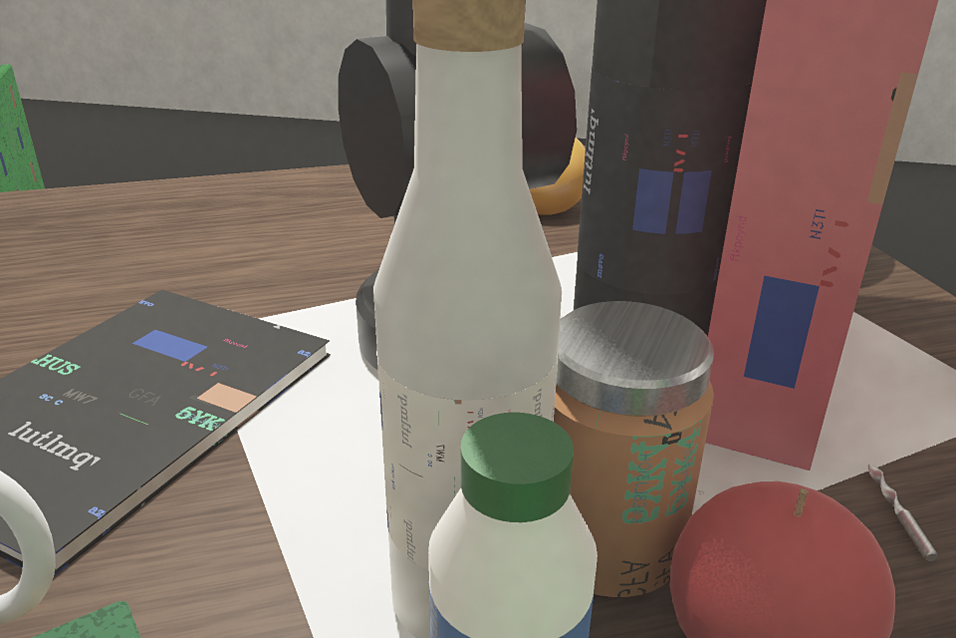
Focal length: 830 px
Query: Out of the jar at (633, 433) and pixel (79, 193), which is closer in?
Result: the jar at (633, 433)
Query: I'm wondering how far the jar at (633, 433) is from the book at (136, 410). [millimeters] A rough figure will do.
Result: 263 millimetres
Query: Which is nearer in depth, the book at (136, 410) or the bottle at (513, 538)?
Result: the bottle
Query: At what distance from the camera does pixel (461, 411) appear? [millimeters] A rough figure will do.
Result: 251 millimetres
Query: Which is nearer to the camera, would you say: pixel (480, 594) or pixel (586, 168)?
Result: pixel (480, 594)
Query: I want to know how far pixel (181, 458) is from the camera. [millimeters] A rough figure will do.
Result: 391 millimetres
